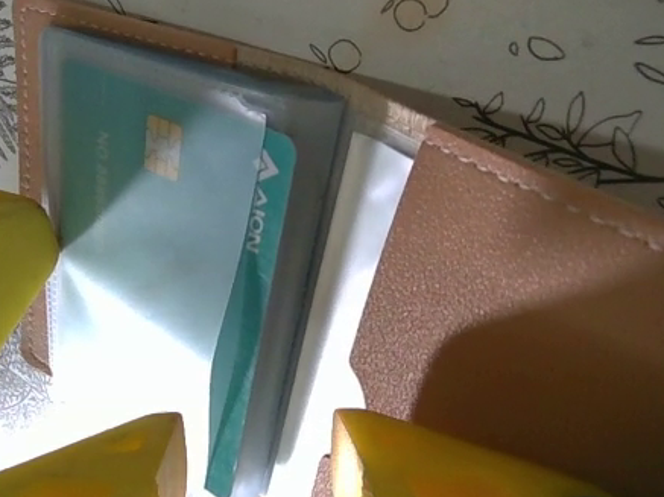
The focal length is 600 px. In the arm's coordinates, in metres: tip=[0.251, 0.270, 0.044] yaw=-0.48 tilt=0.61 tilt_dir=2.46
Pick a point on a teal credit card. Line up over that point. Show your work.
Teal credit card: pixel (239, 342)
Spot straight below the gripper: (333, 362)
Gap right in the image ≈ -0.016 m
Gap up in the image ≈ 0.004 m
Image right, in the arm's axes = (cos(yaw), sin(yaw)) = (cos(-0.48), sin(-0.48)) = (0.887, -0.462)
Image up, in the arm's axes = (-sin(yaw), cos(yaw)) = (0.462, 0.887)
Move = gap right · image right + gap up · image up = -0.016 · (0.887, -0.462) + 0.004 · (0.462, 0.887) = (-0.012, 0.011) m
Goal = tip + move = (0.251, 0.270) + (-0.012, 0.011) = (0.239, 0.281) m
Distance to move = √((-0.012)² + 0.011²) = 0.016 m
Lined up already (within 0.02 m)? 0.016 < 0.02, so yes
